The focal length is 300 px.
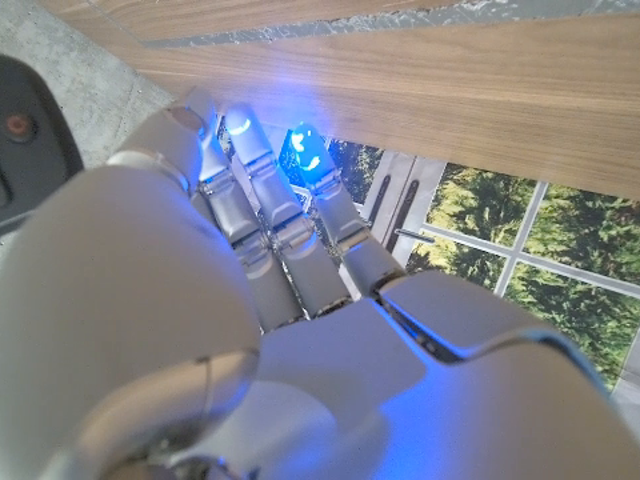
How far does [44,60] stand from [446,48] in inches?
29.57

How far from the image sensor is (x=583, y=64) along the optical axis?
0.226 metres

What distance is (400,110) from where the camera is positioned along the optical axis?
14.76 inches

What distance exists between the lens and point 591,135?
292mm

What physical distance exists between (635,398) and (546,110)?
0.276 meters

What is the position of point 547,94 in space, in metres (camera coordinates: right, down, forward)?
(0.175, -0.105, 0.263)

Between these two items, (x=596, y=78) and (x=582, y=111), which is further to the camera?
(x=582, y=111)

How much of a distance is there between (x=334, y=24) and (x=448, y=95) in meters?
0.127

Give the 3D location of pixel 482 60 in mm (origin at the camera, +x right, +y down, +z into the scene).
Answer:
(123, -127, 253)

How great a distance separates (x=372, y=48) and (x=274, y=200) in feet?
0.732

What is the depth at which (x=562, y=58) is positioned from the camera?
22.6cm

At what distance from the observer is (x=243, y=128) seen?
0.445ft

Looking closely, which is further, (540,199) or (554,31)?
(540,199)

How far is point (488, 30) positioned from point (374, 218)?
0.984ft

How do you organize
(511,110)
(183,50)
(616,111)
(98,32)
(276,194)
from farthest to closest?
1. (98,32)
2. (183,50)
3. (511,110)
4. (616,111)
5. (276,194)

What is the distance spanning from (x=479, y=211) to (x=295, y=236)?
0.384 metres

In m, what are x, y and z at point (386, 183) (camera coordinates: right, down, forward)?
(0.103, -0.084, 0.508)

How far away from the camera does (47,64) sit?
1.813 ft

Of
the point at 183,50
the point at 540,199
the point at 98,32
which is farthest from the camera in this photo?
the point at 98,32

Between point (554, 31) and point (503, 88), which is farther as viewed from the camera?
point (503, 88)

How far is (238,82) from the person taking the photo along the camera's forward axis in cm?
49.1

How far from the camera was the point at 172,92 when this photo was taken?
0.733 metres

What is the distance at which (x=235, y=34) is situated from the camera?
0.350 meters
